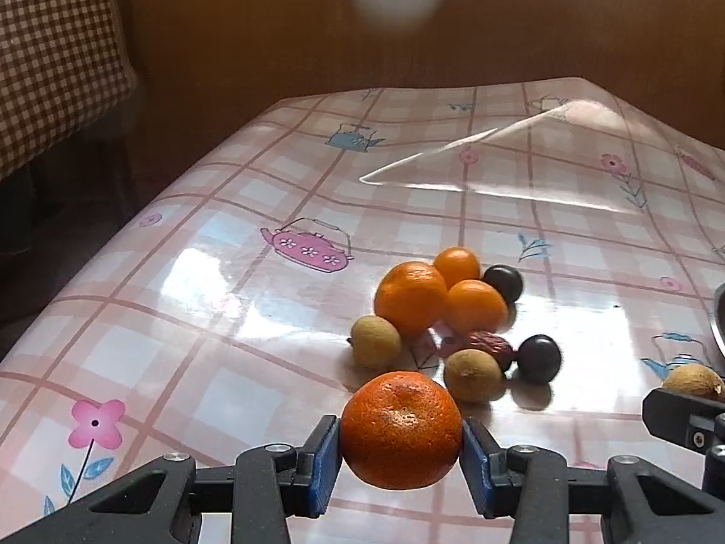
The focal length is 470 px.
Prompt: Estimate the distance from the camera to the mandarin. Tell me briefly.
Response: Maybe 11.9 centimetres.

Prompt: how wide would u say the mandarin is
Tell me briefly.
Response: About 3.3 centimetres across.

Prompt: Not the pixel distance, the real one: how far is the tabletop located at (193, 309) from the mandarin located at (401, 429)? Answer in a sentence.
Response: That's roughly 14.8 centimetres.

